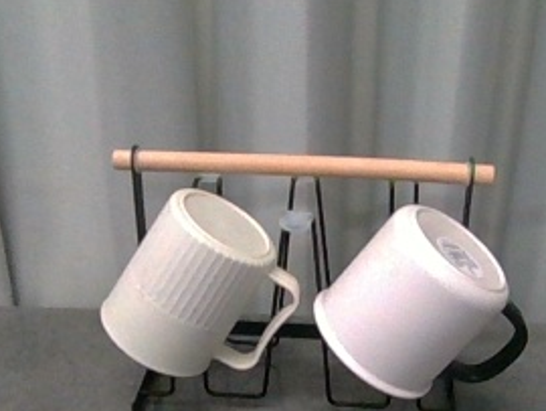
Prompt: What's the distance to pixel (362, 114) from the camera position in cm?
Response: approximately 67.6 cm

Prompt: What's the distance to pixel (508, 409) from the camera position in cm?
Response: approximately 57.0 cm

Prompt: What's the distance to pixel (542, 181) from the camera position in cm?
Response: approximately 67.4 cm

Prompt: What's the distance to pixel (423, 199) from the camera position in cm?
Response: approximately 56.4 cm

Prompt: What's the distance to pixel (231, 320) from the camera position in cm?
Response: approximately 51.2 cm

Prompt: What's the distance to pixel (443, 229) from the camera position in cm?
Response: approximately 49.5 cm

